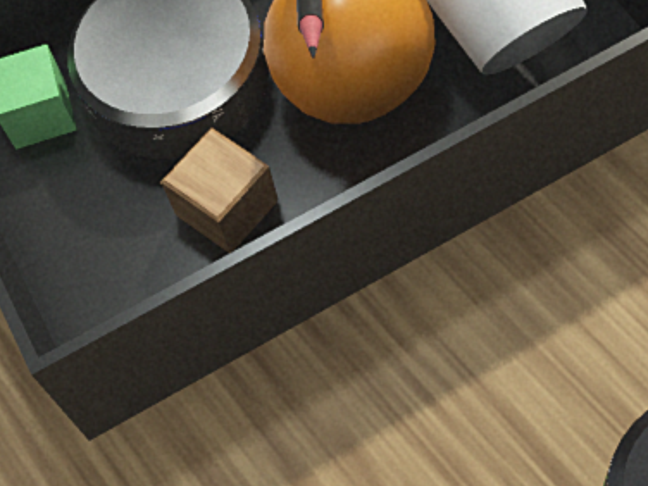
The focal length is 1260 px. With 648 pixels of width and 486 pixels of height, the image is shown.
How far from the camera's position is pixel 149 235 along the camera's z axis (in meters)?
0.54

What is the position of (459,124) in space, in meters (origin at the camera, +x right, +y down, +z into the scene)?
(0.059, -0.052, 0.547)

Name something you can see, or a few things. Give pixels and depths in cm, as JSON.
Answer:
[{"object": "cube", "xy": [221, 190], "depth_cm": 50.8}, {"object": "can", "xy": [169, 61], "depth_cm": 53.3}]

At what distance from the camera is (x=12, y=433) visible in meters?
0.51

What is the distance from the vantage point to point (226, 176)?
1.676 ft

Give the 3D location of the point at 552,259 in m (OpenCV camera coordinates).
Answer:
(0.094, 0.007, 0.518)

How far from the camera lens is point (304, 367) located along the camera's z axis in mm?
508

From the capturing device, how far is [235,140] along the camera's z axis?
55.6cm

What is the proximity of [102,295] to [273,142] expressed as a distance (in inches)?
3.94

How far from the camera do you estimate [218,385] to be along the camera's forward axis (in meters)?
0.51

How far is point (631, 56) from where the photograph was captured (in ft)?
1.56

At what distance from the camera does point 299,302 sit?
0.50 meters
